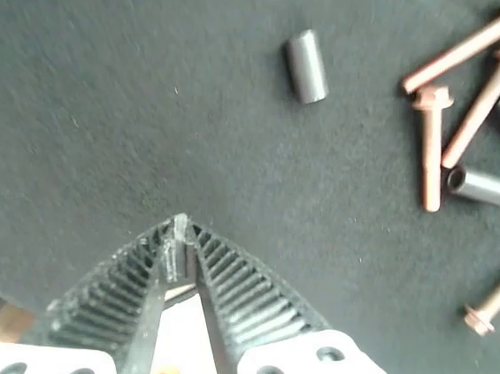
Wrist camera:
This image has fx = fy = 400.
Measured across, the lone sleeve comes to 0.02 m.
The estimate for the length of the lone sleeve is 0.04 m.
